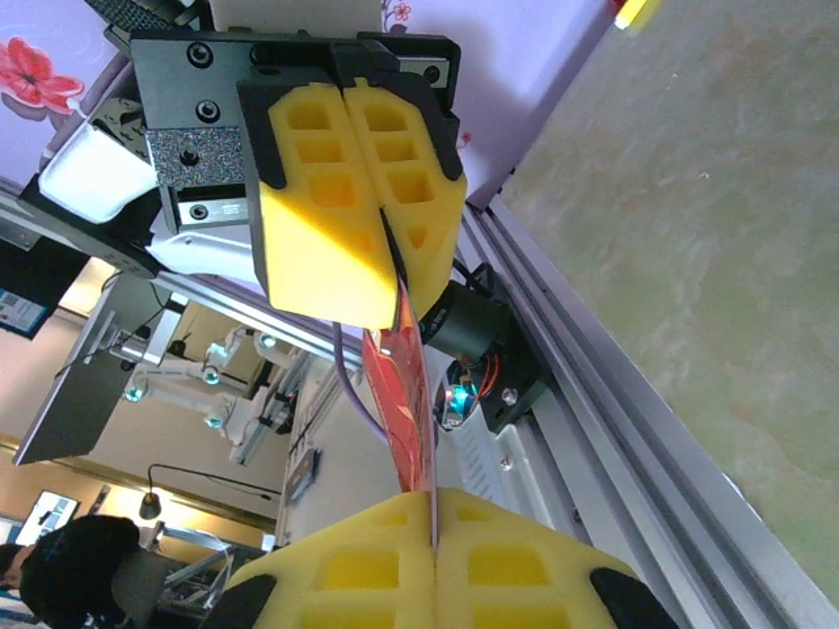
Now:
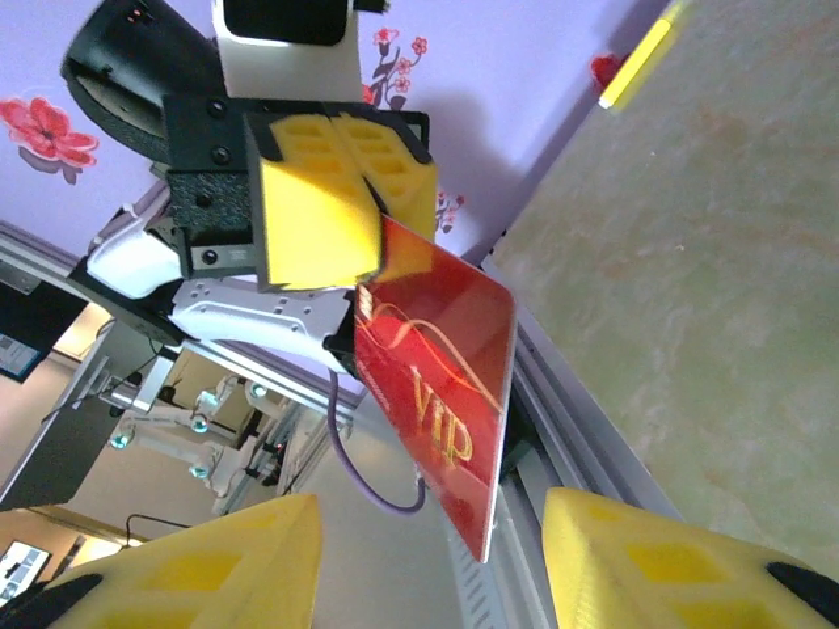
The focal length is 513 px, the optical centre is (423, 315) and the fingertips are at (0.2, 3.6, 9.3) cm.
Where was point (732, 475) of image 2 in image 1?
[760, 409]
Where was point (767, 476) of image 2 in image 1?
[799, 409]
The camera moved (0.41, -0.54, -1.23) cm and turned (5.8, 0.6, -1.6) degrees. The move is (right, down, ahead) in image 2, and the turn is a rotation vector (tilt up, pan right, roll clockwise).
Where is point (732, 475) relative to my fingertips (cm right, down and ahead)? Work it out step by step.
In image 1: (760, 409)
Lens distortion: small
Corrected for the turn = (760, 409) rotated by (-5.8, -0.6, 1.6) degrees = (757, 473)
Parallax in x = 757 - 732 = 25 px
Pixels from centre = 757 - 423 = 334 px
Depth = (focal length × move right - pixels from centre × move ahead) / parallax = (513 × 0.41 - 334 × (-1.23)) / 25 = (210.33 - (-410.82)) / 25 = 621.15 / 25 = 24.8 cm
Right of the camera ≈ 15.2 cm
Down from the camera ≈ 7.8 cm
From the fingertips = (right, down, depth) - fingertips = (15.2, 7.8, 24.8) - (0.2, 3.6, 9.3) = (15.0, 4.2, 15.5) cm
Would the fingertips close on that exact spot? no
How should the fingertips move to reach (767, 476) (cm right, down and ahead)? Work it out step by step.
In image 1: (799, 409)
Lens distortion: small
Corrected for the turn = (799, 409) rotated by (-5.8, -0.6, 1.6) degrees = (797, 474)
Parallax in x = 797 - 767 = 30 px
Pixels from centre = 797 - 423 = 374 px
Depth = (focal length × move right - pixels from centre × move ahead) / parallax = (513 × 0.41 - 374 × (-1.23)) / 30 = (210.33 - (-460.02)) / 30 = 670.35 / 30 = 22.3 cm
Right of the camera ≈ 15.2 cm
Down from the camera ≈ 7.1 cm
From the fingertips = (right, down, depth) - fingertips = (15.2, 7.1, 22.3) - (0.2, 3.6, 9.3) = (15.0, 3.5, 13.0) cm
Would the fingertips close on that exact spot? no
